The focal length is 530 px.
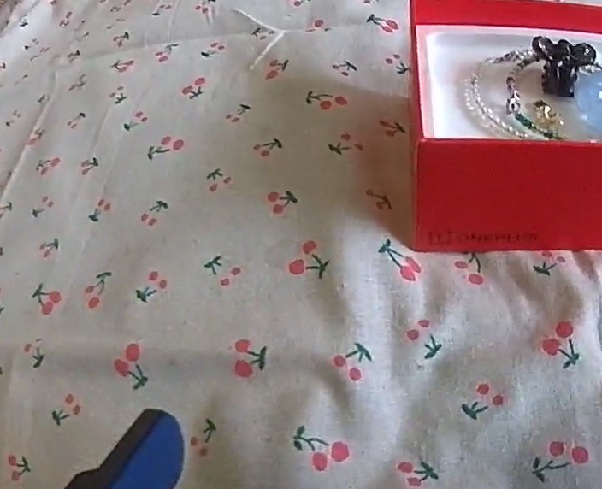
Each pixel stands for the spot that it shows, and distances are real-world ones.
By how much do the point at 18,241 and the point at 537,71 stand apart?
0.253 metres

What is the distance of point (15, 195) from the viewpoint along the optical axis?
10.26 inches

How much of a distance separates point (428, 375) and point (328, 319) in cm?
3.8

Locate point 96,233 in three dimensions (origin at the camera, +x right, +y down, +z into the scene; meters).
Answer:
(-0.094, -0.005, 0.227)

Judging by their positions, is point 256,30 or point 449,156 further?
point 256,30

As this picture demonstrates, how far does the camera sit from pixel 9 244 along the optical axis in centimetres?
24.1

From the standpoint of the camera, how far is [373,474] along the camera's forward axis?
148 mm

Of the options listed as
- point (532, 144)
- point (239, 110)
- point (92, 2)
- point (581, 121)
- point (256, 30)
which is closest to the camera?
point (532, 144)

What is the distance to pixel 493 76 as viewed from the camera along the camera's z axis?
0.193 meters

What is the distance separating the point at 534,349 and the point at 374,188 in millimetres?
87

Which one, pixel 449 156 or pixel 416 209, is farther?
pixel 416 209

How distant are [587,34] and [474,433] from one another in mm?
174

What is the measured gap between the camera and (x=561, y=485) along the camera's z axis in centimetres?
13.7

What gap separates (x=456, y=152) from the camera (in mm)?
150

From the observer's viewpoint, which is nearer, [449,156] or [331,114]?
[449,156]

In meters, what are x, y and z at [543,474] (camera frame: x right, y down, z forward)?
(0.074, 0.073, 0.141)

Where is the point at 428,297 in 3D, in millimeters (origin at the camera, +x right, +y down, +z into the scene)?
(45, 19, 181)

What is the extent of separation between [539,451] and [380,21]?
227mm

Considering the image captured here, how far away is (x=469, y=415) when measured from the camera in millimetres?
156

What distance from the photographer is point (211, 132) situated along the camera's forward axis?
0.787ft

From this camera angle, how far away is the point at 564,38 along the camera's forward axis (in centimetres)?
19.3

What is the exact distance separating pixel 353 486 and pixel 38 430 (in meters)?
0.123

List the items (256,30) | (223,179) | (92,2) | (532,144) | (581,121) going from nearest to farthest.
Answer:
1. (532,144)
2. (581,121)
3. (223,179)
4. (256,30)
5. (92,2)
